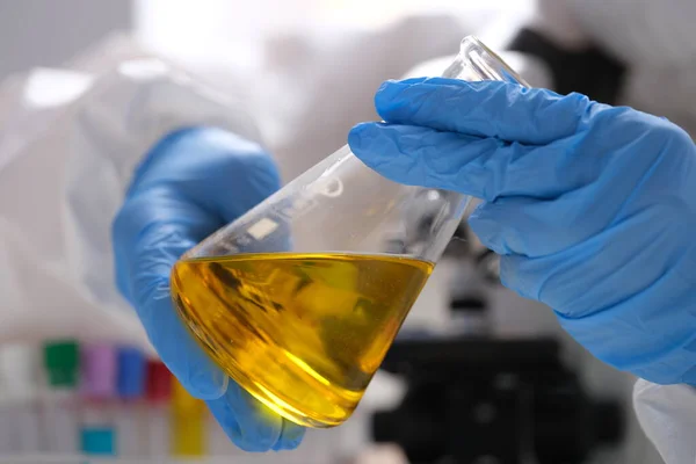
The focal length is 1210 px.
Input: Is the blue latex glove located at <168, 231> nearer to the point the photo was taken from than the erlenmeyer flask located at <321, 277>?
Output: nope
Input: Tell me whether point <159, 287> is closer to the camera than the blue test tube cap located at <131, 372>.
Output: yep
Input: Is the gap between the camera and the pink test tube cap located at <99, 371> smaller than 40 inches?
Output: yep
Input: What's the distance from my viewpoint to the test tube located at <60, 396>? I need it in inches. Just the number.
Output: 23.6
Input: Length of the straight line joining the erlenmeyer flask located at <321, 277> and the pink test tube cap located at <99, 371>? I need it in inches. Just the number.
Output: 10.5
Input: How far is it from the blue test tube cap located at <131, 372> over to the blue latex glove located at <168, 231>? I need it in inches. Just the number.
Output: 7.3
